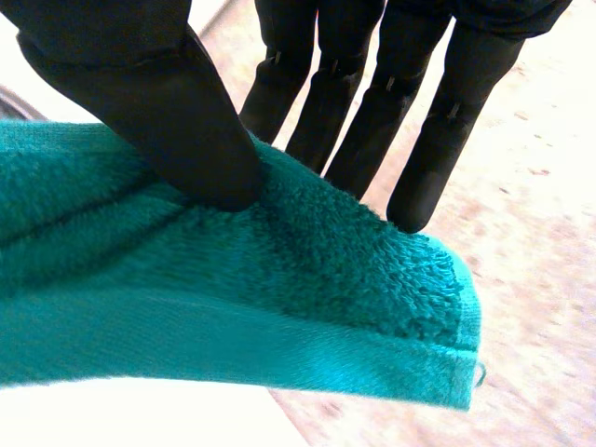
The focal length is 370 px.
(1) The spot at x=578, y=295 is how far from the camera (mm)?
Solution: Approx. 505 millimetres.
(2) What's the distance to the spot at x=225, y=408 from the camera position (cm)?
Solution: Approx. 54.4 centimetres.
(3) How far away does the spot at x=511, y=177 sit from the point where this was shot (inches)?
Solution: Approx. 22.3 inches.
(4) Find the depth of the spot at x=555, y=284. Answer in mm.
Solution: Approx. 519 millimetres.
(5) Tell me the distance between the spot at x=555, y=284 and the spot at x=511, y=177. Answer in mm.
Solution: Approx. 169 millimetres.
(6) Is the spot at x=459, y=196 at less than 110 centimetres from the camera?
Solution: Yep.
